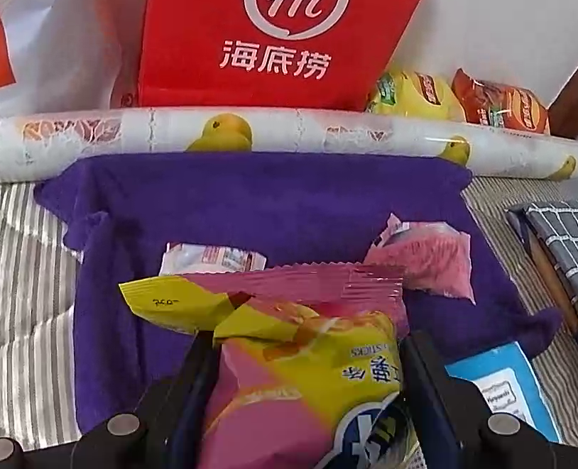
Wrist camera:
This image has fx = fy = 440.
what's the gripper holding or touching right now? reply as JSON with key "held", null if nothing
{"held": "snack bag"}
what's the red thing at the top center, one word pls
bag
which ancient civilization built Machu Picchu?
the Inca
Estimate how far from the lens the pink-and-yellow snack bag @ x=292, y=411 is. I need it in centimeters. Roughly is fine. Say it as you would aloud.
eight centimetres
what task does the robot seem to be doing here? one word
picking
